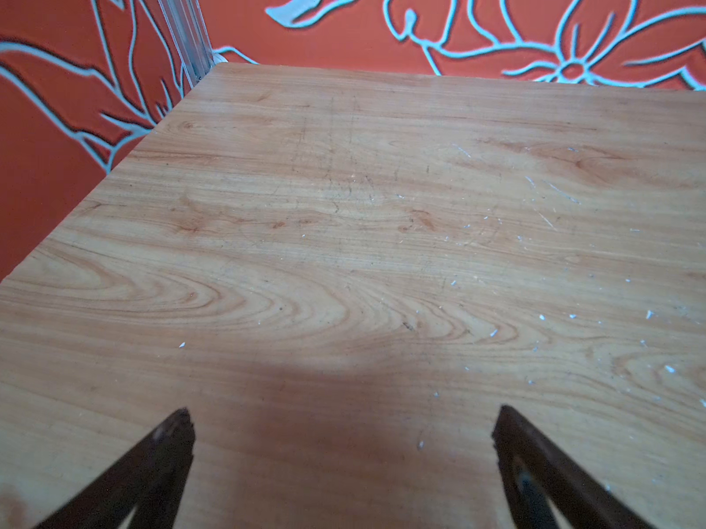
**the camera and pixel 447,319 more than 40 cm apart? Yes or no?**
No

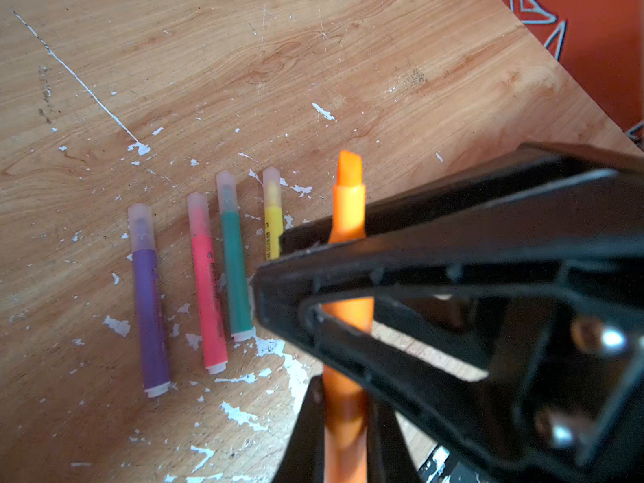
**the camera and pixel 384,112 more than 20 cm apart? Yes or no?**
Yes

